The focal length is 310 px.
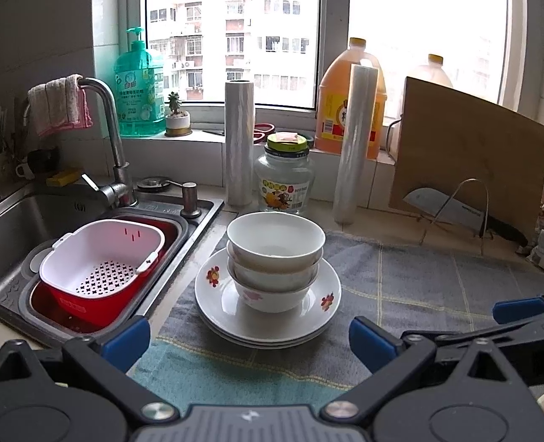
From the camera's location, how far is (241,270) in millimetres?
328

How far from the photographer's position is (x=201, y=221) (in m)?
0.592

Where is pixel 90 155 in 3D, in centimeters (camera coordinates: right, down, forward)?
(-48.8, -18.8, 73.7)

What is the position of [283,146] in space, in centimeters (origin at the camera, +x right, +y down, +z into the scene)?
(2.1, -13.2, 54.1)

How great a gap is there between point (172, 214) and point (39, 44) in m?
0.641

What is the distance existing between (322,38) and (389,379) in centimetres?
70.6

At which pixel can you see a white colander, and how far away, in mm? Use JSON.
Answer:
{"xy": [101, 256], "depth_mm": 555}

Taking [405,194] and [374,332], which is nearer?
[374,332]

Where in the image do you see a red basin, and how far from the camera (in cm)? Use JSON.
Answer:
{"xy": [85, 306], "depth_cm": 38.7}

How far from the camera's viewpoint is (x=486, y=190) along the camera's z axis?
510 mm

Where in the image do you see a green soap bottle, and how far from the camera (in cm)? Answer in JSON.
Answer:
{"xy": [139, 85], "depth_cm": 65.6}

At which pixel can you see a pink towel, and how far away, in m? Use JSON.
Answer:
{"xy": [57, 103], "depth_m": 0.453}

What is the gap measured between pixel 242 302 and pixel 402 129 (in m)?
0.415

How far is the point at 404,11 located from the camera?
1.798ft

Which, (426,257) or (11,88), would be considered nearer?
(426,257)

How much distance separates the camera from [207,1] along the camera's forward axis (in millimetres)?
636

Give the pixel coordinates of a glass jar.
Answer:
(284,177)

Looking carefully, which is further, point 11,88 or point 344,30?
point 11,88

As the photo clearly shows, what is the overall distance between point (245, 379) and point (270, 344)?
49mm

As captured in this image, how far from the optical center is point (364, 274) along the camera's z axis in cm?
47.6

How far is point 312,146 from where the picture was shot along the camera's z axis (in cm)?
66.4

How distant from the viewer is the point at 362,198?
2.181 feet

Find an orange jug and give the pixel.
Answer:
(342,105)
